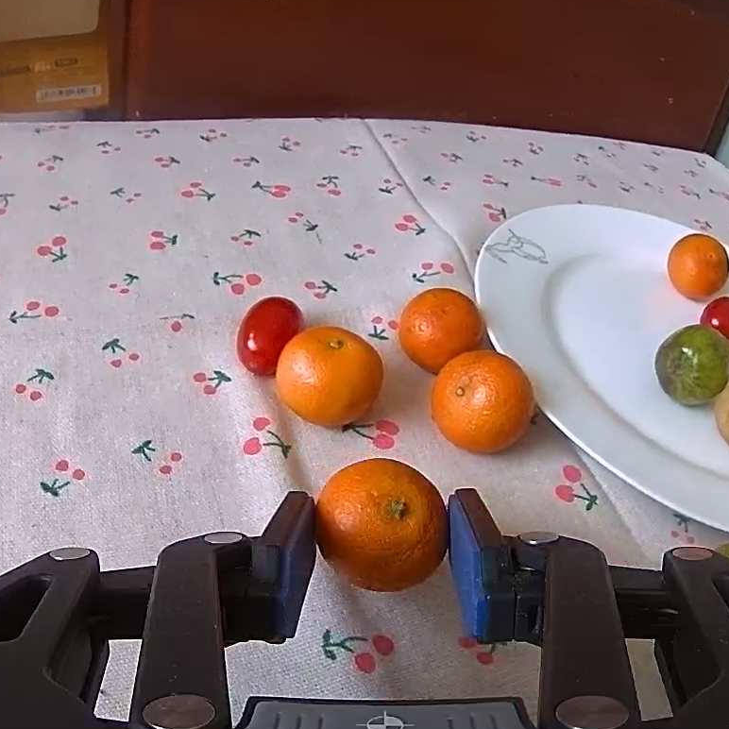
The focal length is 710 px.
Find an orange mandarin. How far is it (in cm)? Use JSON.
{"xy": [383, 550], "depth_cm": 13.6}
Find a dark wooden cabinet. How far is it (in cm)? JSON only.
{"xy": [434, 5], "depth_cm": 38.8}
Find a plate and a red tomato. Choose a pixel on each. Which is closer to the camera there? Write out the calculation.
Plate: at (613, 328), depth ~ 28.0 cm
Red tomato: at (268, 332), depth ~ 22.4 cm
Comparison: 22.4 < 28.0
Closer: red tomato
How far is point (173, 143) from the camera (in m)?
0.335
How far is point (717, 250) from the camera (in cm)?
30.1
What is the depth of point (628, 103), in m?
0.465
